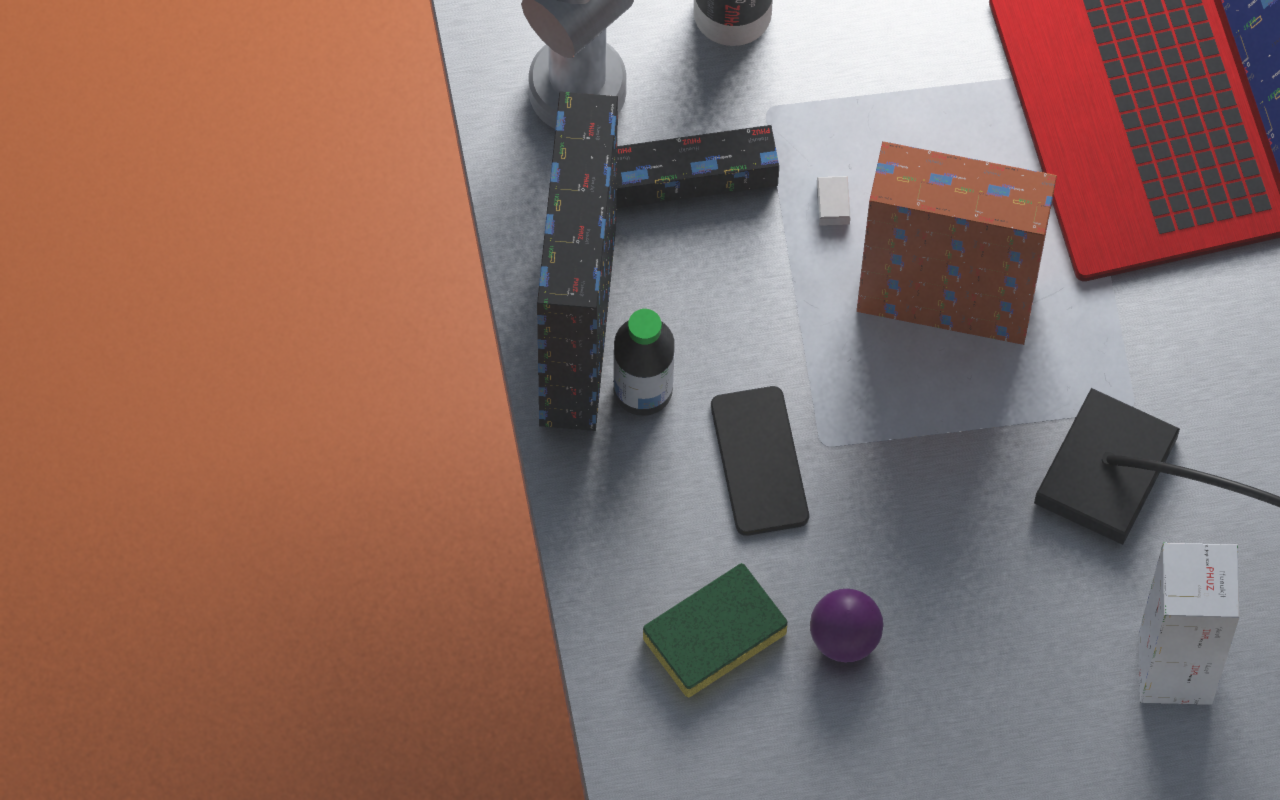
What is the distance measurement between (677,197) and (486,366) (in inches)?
27.18

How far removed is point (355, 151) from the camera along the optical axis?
5.62 m

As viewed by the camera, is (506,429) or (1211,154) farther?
(506,429)

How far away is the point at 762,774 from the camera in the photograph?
464.0cm

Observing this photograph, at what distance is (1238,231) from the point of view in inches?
191.14

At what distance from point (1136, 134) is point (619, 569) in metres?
0.66

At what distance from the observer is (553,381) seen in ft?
15.36

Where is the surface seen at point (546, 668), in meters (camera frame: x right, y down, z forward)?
(-0.098, 0.280, 5.371)

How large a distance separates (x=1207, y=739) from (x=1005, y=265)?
18.37 inches

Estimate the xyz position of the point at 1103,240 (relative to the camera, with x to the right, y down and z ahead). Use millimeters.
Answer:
(437, -150, 4850)

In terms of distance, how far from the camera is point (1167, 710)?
4669 mm

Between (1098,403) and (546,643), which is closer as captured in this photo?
(1098,403)

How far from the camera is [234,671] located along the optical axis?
5366 mm

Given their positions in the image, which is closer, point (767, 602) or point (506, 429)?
point (767, 602)

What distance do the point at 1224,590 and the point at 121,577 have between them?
139.9cm

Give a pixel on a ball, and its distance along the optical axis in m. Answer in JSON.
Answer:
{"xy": [846, 625], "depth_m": 4.631}

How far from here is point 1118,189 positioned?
4872 mm

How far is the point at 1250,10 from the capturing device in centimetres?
491.2
